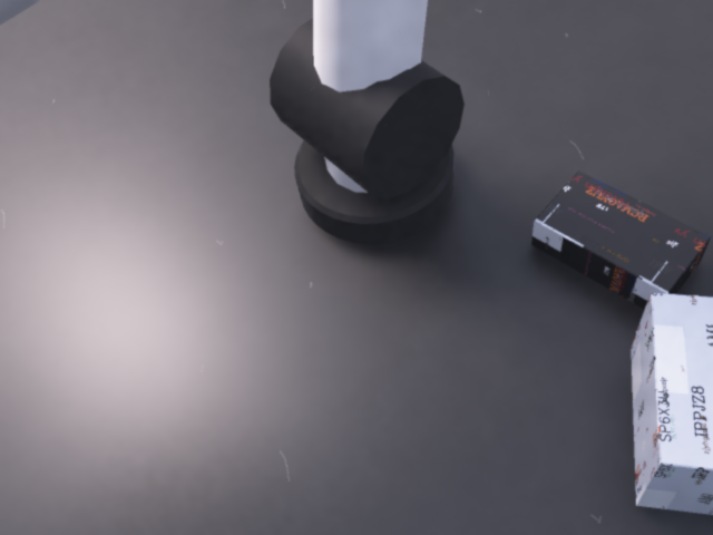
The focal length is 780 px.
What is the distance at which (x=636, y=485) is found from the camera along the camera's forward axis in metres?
0.509

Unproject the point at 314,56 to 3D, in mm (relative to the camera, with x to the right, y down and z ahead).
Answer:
(-30, -153, 567)

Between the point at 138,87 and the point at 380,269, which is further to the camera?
the point at 138,87

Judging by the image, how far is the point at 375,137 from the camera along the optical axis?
0.546 meters

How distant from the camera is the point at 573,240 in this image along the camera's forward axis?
1.928ft

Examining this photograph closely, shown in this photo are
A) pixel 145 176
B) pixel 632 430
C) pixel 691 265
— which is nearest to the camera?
pixel 632 430

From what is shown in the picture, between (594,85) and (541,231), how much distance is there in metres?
0.198

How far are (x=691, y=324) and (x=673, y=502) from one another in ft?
0.366

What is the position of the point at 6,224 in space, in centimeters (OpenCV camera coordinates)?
(-31.8, -3.9, 70.9)

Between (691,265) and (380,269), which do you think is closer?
(691,265)

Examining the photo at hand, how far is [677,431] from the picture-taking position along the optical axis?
453mm

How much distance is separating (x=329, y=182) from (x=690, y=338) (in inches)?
11.94

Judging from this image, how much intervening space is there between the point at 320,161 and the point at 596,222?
0.230 meters

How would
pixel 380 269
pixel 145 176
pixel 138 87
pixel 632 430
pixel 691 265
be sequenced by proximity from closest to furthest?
1. pixel 632 430
2. pixel 691 265
3. pixel 380 269
4. pixel 145 176
5. pixel 138 87

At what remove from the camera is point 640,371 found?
526 millimetres

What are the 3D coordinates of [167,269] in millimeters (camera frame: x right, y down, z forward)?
(-159, 1, 659)

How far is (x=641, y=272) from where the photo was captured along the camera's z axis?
0.565 m

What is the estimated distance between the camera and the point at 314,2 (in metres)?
0.535

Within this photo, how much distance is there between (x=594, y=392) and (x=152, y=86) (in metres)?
0.523

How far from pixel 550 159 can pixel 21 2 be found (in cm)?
44.9

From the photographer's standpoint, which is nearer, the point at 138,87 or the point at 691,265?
the point at 691,265

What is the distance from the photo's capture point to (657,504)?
49.7 cm

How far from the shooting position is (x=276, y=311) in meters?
0.622
